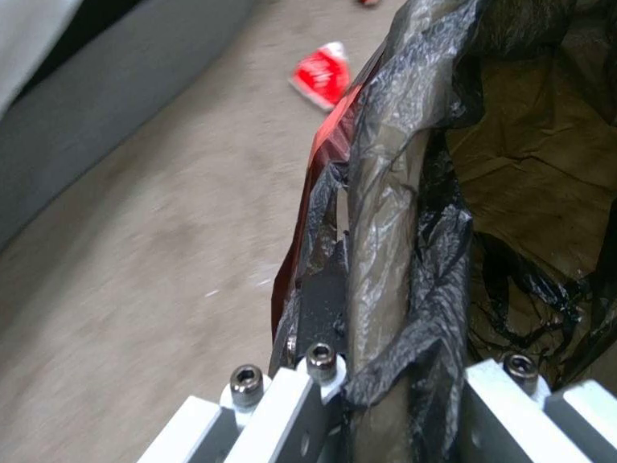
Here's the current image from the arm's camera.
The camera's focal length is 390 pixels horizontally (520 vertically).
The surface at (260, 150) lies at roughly 75.6 cm from the camera.
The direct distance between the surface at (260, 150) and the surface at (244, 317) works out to 27.8 cm.
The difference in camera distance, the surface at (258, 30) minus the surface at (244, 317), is 42.4 cm.
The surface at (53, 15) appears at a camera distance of 58.3 cm.
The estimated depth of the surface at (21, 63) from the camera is 56.2 cm.
